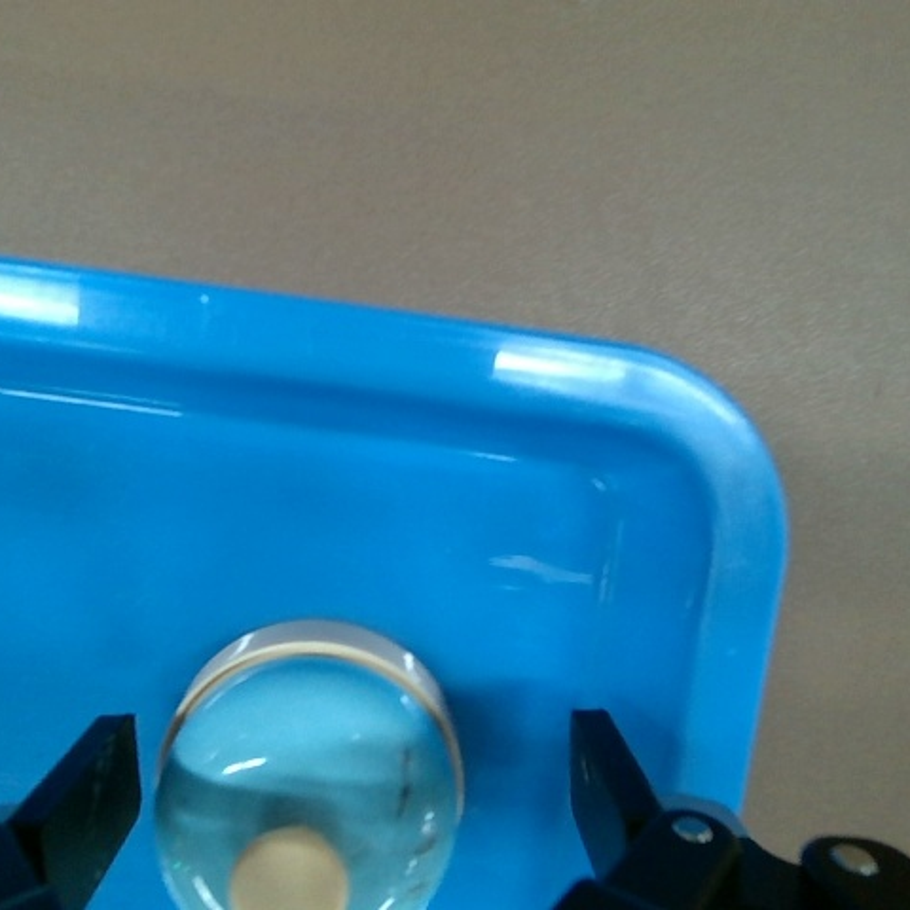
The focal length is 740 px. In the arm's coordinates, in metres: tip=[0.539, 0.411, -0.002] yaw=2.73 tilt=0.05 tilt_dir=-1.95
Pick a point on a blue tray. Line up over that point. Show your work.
Blue tray: pixel (67, 474)
Spot straight below the gripper: (354, 725)
Offset right in the picture ≈ -0.060 m
Offset up in the picture ≈ 0.057 m
Picture right, in the arm's axes = (cos(yaw), sin(yaw)) = (cos(2.73), sin(2.73)) = (-0.916, 0.400)
Picture up, in the arm's axes = (-sin(yaw), cos(yaw)) = (-0.400, -0.916)
Move = offset right × picture right + offset up × picture up = -0.060 × (-0.916, 0.400) + 0.057 × (-0.400, -0.916) = (0.032, -0.076) m
Target = tip + move = (0.539, 0.411) + (0.032, -0.076) = (0.571, 0.335) m
Distance to move = √(0.032² + (-0.076)²) = 0.082 m
Lined up to begin with (within 0.02 m)? 0.082 ≥ 0.02, so no
